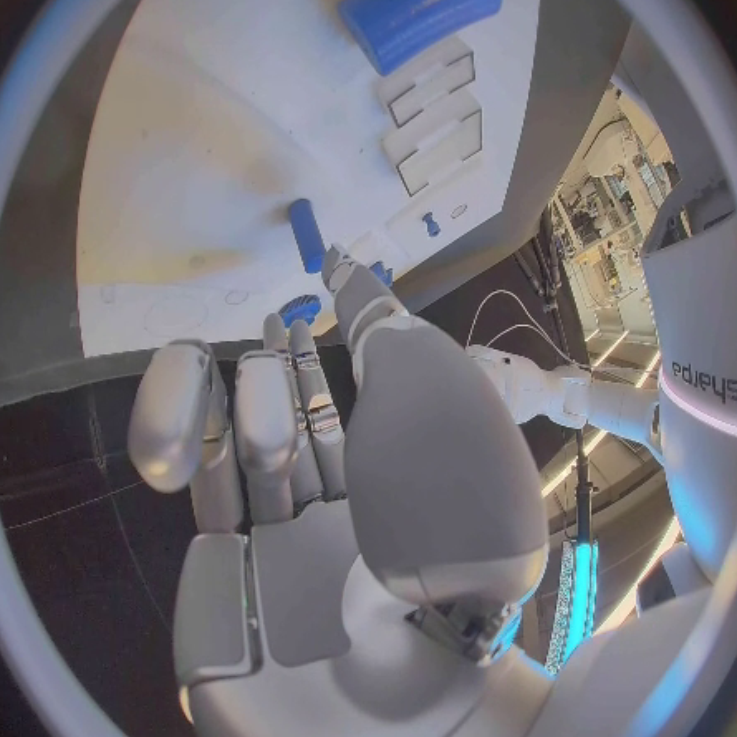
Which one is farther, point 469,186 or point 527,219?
point 527,219

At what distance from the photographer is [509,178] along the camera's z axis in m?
0.207

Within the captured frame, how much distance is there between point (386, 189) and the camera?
16.5 centimetres

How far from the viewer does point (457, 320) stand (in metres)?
0.680

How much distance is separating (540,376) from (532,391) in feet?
0.129

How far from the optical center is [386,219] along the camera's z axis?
0.201 m

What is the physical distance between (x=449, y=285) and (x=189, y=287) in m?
0.607

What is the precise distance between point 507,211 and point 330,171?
32.5 cm

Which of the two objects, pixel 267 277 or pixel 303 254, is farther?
pixel 267 277

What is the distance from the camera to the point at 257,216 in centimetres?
13.0

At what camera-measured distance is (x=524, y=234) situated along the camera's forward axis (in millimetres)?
461

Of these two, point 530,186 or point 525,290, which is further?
point 525,290

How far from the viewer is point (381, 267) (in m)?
0.262

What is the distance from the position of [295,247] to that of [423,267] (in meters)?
0.255

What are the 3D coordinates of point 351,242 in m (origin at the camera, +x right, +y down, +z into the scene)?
(-0.017, -0.102, 0.212)

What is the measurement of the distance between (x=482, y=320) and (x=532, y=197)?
40.1 centimetres

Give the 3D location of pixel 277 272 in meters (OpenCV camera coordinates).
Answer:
(-0.088, -0.075, 0.198)

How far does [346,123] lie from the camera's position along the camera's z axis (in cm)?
10.0

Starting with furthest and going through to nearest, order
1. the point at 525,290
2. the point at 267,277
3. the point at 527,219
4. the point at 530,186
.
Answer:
the point at 525,290 > the point at 527,219 > the point at 530,186 > the point at 267,277

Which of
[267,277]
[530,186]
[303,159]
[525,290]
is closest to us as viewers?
[303,159]

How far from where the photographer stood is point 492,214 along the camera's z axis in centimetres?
28.7

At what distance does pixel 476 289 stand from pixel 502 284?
0.093 m

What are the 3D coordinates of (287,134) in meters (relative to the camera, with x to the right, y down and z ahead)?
(-0.044, -0.102, 0.091)
